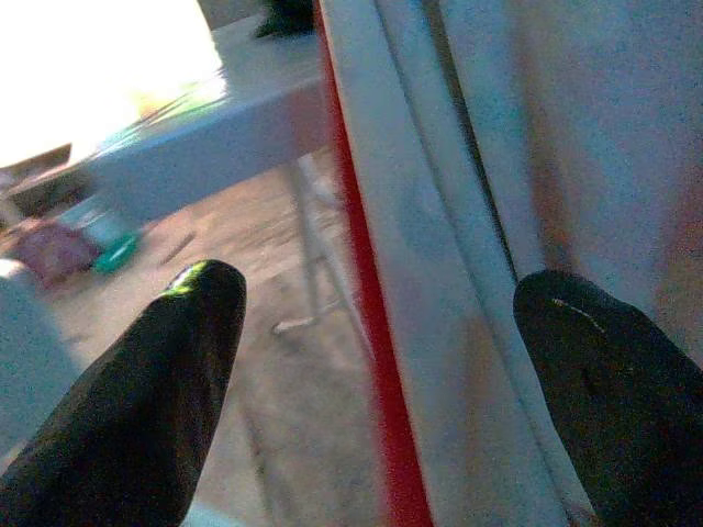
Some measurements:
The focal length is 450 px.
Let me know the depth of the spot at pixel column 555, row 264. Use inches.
About 4.7 inches from the camera.

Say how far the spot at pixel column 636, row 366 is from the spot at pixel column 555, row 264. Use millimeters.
It comes to 58 millimeters.

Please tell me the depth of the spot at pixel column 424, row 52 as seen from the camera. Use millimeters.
I'd say 128 millimeters.

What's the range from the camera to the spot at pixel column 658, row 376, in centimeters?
I'd estimate 6.2 centimeters.

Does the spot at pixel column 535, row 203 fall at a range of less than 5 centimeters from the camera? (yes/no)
no

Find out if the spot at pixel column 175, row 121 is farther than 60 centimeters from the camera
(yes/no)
no

